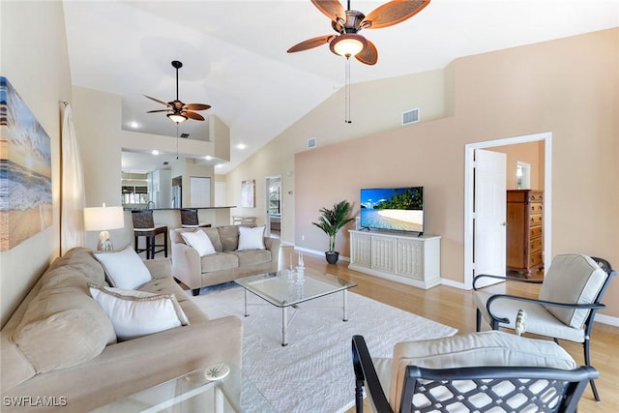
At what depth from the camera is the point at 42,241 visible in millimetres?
2037

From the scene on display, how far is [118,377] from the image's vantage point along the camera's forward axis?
1180 mm

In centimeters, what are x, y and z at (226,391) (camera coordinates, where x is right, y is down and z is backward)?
(-39, 87, -129)

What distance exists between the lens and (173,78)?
5246mm

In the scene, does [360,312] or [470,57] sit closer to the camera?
[360,312]

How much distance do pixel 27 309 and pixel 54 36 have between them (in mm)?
2939

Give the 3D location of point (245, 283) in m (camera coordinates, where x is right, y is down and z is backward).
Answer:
(-0.70, 0.84, -2.98)

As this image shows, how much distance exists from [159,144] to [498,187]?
21.5ft

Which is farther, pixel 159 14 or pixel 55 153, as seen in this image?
pixel 159 14

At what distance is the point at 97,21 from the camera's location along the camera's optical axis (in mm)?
3768

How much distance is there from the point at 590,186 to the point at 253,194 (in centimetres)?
826

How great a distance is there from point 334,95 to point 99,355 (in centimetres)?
592

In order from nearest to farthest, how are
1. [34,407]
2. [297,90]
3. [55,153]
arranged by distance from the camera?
[34,407] → [55,153] → [297,90]

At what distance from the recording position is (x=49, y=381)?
104 centimetres

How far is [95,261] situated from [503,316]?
330 centimetres

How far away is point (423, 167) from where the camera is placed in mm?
4395

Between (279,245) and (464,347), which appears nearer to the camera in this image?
(464,347)

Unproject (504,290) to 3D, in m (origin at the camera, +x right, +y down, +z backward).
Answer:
(2.78, 1.20, -3.91)

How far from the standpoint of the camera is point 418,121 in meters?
4.53

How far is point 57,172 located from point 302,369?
3.06m

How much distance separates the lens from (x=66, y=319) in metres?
1.07

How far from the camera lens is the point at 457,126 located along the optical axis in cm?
396

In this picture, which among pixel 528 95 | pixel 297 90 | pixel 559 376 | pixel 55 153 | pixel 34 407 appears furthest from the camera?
pixel 297 90
